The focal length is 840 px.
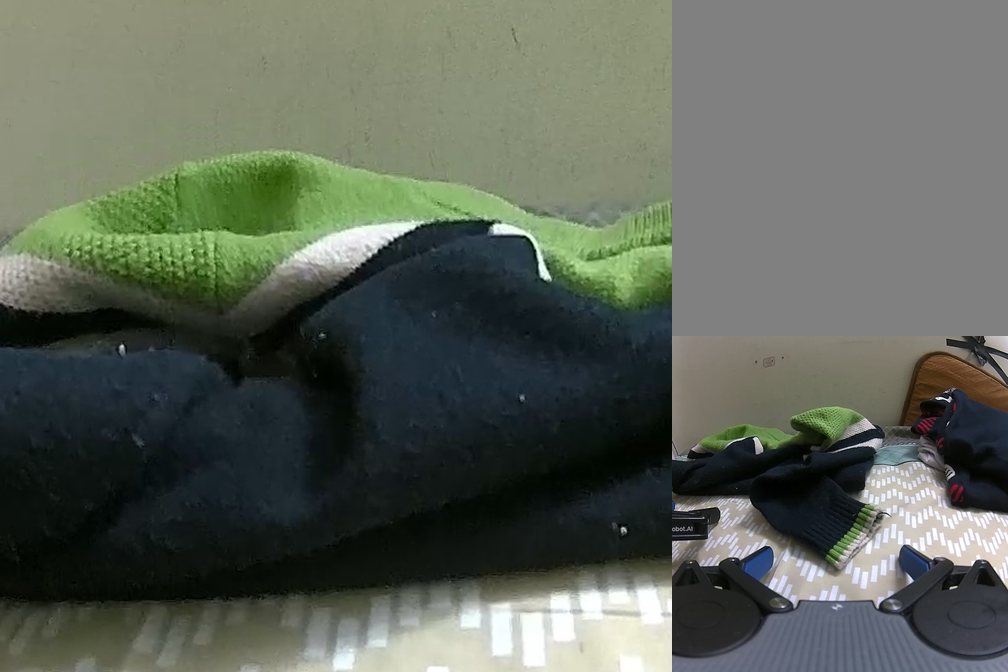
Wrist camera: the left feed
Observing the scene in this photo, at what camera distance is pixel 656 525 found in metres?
0.19

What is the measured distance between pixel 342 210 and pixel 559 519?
0.440 feet

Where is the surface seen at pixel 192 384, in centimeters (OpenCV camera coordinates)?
(-3.4, 1.1, 19.9)

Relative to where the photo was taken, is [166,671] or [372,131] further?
[372,131]

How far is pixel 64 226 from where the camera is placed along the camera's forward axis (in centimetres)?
27.2

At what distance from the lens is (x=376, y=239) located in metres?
0.24

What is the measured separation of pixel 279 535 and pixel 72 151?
0.36 meters

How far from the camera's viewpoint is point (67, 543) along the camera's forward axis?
18.4 cm

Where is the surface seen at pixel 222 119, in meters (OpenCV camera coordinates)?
(-0.064, -0.123, 0.459)

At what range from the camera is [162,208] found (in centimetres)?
28.8

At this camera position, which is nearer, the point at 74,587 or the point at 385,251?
the point at 74,587

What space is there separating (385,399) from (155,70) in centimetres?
33.5

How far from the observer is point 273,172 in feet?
0.96

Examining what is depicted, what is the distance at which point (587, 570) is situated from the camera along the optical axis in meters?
0.20

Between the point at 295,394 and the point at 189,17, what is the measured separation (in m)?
0.31

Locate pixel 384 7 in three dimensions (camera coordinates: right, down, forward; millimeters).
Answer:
(23, -178, 425)

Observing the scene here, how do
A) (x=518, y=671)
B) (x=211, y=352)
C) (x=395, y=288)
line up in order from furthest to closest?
(x=211, y=352) → (x=395, y=288) → (x=518, y=671)

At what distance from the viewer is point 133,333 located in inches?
10.06

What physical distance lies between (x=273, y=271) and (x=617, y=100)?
0.896 feet

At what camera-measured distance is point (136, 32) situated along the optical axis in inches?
17.41

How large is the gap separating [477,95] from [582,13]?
0.07 meters

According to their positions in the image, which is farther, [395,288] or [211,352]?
[211,352]

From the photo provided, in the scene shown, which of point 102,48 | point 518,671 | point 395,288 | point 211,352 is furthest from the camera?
point 102,48
